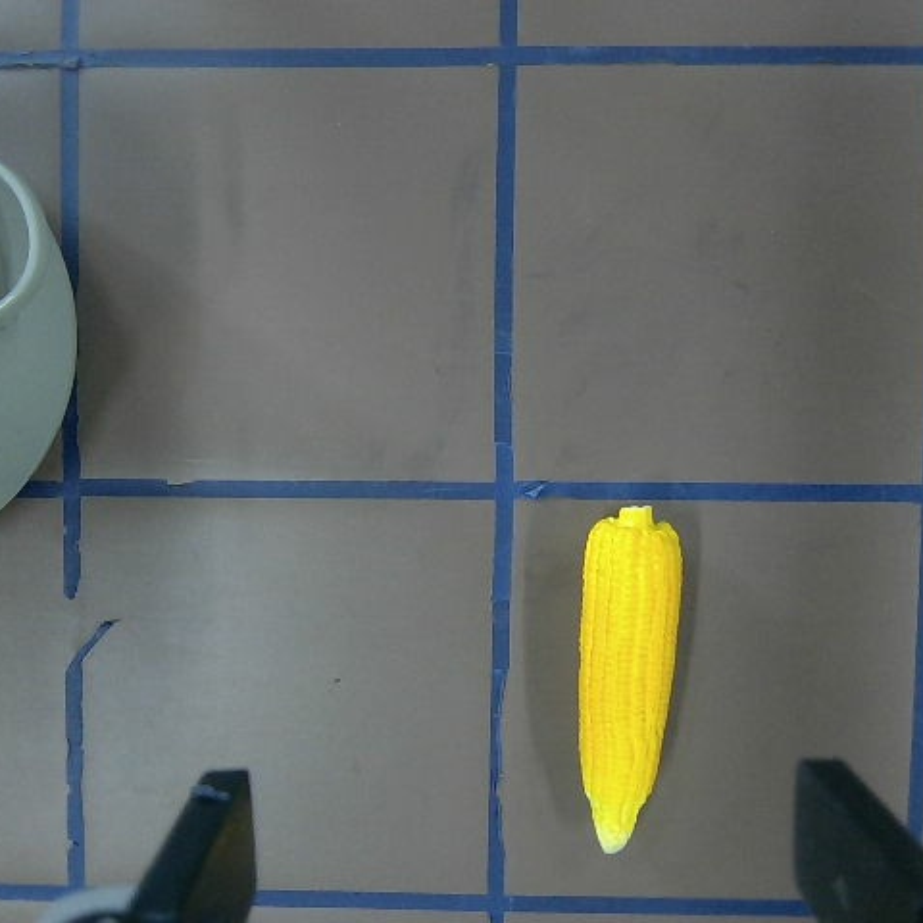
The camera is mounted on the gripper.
<question>How much do the fingers need to go left or right to get in line with the corn at (631,675)?</question>
<answer>78 millimeters to the right.</answer>
<question>Report the distance the corn at (631,675) lies ahead of the fingertips along the gripper's heading.</question>
<answer>292 millimeters.</answer>
